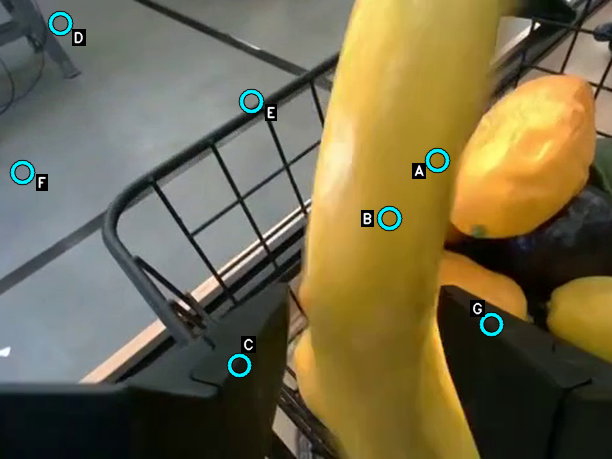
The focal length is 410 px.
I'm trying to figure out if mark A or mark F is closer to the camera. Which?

mark A

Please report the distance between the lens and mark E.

1930 mm

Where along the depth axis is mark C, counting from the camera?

65 mm

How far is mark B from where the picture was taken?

87 mm

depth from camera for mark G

78 mm

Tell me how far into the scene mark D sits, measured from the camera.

2970 mm

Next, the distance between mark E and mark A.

1953 mm

